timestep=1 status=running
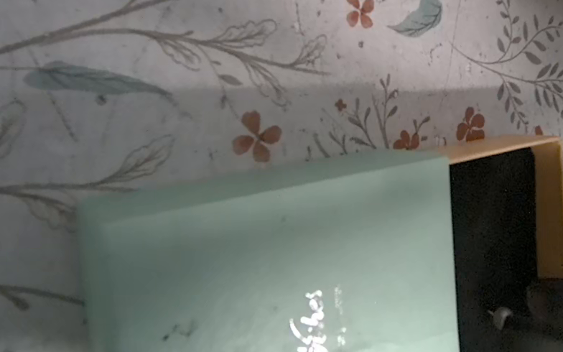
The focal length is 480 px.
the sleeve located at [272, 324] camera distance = 4.4 inches
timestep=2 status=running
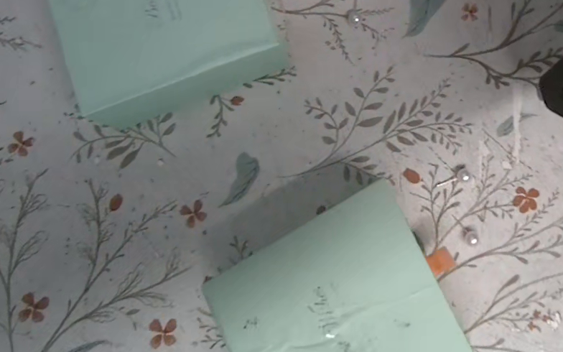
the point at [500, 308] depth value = 9.2 inches
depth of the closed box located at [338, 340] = 8.4 inches
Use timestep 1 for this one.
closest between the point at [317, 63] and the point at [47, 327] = The point at [47, 327]
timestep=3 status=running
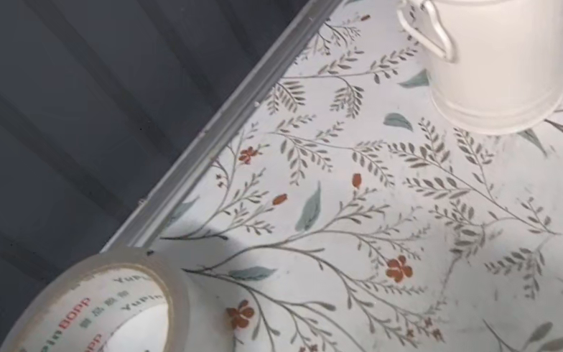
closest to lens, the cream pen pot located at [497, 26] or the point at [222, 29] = The cream pen pot located at [497, 26]
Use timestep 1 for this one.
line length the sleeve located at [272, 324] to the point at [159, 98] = 2.4 inches
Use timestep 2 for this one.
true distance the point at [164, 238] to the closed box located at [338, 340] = 4.1 inches
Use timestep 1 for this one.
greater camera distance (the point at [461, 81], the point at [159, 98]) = The point at [461, 81]
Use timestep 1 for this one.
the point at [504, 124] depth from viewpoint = 7.6 inches
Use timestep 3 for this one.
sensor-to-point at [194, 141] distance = 17.4 inches
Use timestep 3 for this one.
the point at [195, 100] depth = 17.1 inches
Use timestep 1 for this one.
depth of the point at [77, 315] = 5.2 inches
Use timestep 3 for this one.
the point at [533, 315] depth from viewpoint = 8.5 inches
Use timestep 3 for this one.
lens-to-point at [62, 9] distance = 14.0 inches
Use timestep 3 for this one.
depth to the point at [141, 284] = 11.0 inches
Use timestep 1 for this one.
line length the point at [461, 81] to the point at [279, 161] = 3.3 inches
